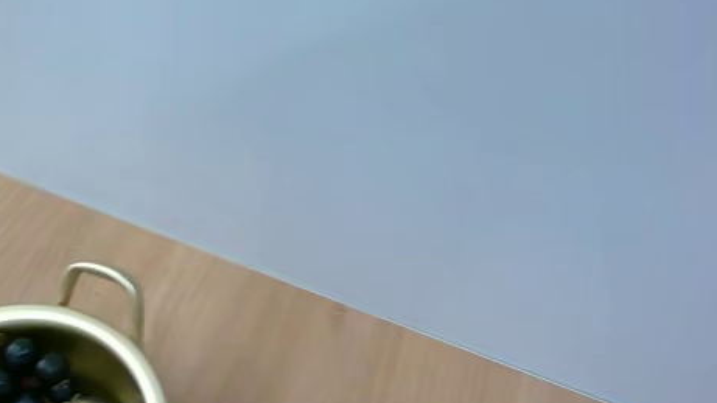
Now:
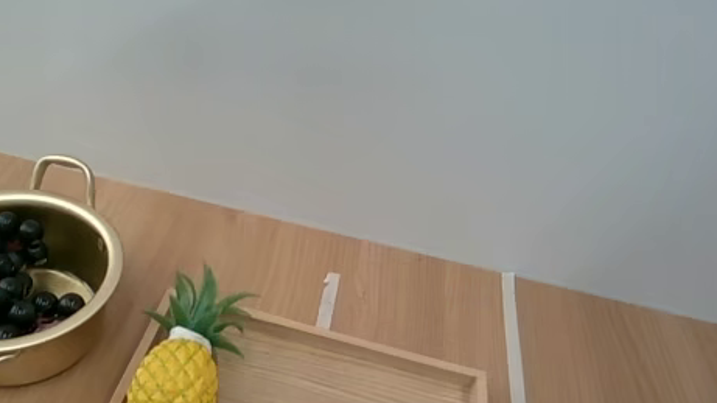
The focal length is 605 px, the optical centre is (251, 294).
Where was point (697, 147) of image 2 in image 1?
out of view
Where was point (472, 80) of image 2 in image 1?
out of view
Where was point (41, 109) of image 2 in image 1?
[97, 145]
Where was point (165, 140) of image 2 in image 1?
[261, 214]
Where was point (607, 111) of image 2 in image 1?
out of view
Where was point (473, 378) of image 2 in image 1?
out of view
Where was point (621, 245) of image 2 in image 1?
out of view
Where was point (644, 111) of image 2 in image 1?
out of view
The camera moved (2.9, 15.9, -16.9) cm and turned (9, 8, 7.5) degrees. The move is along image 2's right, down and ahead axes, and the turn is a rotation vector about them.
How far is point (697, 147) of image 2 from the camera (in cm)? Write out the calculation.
Same point in image 1: out of view, so can't triangulate
Depth ≈ 45.6 cm
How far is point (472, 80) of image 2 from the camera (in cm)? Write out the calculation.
Same point in image 1: out of view, so can't triangulate
Depth ≈ 46.2 cm
